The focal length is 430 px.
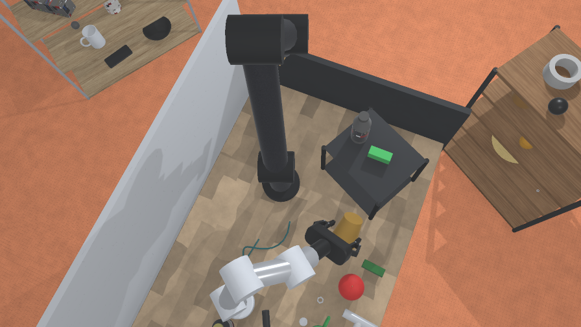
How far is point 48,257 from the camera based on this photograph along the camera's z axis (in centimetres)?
219.2

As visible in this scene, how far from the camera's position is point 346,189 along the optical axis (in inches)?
58.80

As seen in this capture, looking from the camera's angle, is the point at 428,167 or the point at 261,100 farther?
the point at 428,167

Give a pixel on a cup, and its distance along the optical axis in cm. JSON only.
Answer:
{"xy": [349, 227], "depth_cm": 125.9}

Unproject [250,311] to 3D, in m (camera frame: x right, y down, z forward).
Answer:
(-0.125, 0.463, 1.358)

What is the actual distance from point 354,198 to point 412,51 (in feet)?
4.32

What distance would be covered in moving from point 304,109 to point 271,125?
54.6 centimetres

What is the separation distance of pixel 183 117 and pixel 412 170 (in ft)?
2.27

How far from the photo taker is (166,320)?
4.574 ft

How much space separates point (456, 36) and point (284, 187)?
1626 millimetres

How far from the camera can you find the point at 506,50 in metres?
2.42

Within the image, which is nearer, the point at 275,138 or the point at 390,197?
the point at 275,138

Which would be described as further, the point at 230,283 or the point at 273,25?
the point at 230,283

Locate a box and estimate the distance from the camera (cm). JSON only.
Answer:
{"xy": [380, 154], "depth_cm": 129.1}

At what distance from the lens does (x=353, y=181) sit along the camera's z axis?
4.925ft

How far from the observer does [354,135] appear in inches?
50.96

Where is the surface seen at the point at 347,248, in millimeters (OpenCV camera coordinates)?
(155, 228, 1170)

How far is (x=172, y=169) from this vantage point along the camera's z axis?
1.31 meters

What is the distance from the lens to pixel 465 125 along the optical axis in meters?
1.96

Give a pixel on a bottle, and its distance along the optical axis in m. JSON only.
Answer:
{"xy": [360, 128], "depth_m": 1.235}
